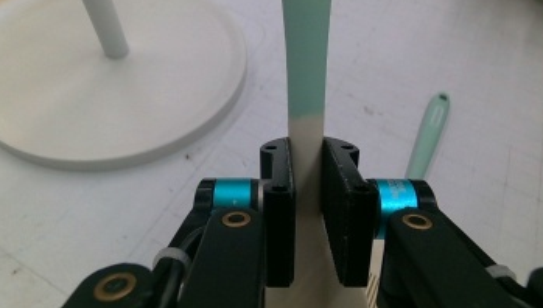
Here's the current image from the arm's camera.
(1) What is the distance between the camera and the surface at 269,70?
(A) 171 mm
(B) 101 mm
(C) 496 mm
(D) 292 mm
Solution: (D) 292 mm
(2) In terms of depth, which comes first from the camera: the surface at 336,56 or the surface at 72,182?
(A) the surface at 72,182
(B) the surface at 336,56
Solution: (A) the surface at 72,182
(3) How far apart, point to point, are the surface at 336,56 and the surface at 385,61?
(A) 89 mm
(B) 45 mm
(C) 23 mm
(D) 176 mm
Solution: (B) 45 mm
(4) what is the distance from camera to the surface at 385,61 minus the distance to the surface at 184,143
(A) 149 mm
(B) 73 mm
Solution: (B) 73 mm
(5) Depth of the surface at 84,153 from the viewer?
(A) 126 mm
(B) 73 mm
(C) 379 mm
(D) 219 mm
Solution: (D) 219 mm
